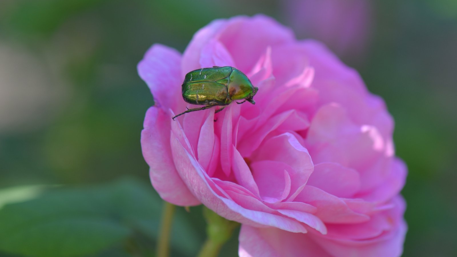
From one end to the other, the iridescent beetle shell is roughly 1.7 centimeters.
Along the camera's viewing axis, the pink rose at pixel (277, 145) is 12.8 centimeters out.
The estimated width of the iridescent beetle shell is 1.0 centimeters.
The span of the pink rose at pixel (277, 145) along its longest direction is 7.2 centimeters.
